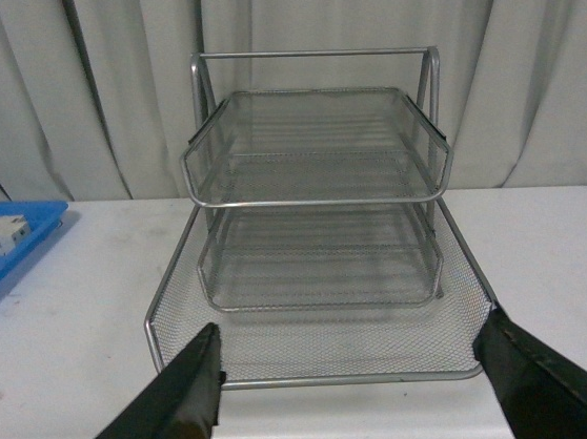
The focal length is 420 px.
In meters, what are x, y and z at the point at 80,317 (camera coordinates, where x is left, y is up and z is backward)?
(0.256, -0.118, -0.500)

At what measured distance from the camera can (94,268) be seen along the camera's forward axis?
1.922 feet

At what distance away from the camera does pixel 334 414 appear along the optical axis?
0.371m

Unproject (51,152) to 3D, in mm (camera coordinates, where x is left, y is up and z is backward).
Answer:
(422, 116, -734)

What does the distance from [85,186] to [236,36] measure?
0.379m

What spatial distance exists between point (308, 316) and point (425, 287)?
0.156 m

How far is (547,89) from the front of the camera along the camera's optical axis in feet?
2.042

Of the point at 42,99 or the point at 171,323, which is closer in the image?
the point at 171,323

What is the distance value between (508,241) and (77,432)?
0.586 m

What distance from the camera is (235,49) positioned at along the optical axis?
624 millimetres

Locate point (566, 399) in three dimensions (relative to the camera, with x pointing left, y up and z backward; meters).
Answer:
(-0.048, -0.032, -0.072)

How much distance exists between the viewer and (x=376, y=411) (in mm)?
373

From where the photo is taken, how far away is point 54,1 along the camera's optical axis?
23.52 inches

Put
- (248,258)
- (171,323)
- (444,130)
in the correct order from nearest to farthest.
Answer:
(171,323) → (248,258) → (444,130)

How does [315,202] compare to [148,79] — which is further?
[148,79]

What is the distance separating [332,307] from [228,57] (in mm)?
378

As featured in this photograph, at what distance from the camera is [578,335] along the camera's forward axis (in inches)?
17.55

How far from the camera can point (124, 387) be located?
0.410 meters

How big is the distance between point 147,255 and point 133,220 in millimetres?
116

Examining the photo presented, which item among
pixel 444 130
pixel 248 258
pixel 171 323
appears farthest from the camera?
pixel 444 130

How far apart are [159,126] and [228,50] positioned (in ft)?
0.559

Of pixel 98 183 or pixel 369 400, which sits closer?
pixel 369 400

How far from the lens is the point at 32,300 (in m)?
0.529
